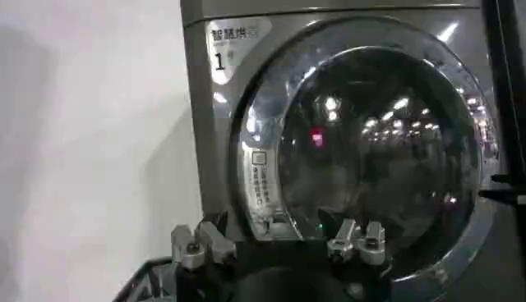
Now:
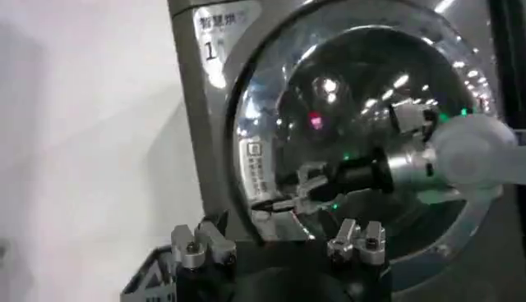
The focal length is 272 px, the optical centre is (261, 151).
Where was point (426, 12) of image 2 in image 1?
[428, 38]
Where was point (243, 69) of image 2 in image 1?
[251, 81]
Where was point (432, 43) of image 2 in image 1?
[434, 67]
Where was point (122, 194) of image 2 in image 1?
[118, 203]
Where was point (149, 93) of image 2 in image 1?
[154, 104]
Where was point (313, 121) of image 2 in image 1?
[314, 138]
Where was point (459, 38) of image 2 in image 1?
[459, 64]
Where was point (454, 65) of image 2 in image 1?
[455, 90]
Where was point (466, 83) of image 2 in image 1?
[466, 109]
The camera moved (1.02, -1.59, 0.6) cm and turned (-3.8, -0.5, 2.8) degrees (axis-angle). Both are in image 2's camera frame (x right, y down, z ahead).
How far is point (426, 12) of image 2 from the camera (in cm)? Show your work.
In image 1: (428, 38)
Lens distortion: small
Without the rotation = (428, 38) rotated by (3.8, 0.5, -2.8) degrees = (430, 7)
Parallax in y = 7 - 12 = -5 px, too small to triangulate
Depth by eye: about 50.9 cm
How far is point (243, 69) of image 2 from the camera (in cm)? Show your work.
In image 1: (251, 81)
Lens distortion: small
Without the rotation = (251, 81) rotated by (3.8, 0.5, -2.8) degrees = (249, 62)
Parallax in y = 62 - 69 = -7 px, too small to triangulate
Depth by eye: about 50.2 cm
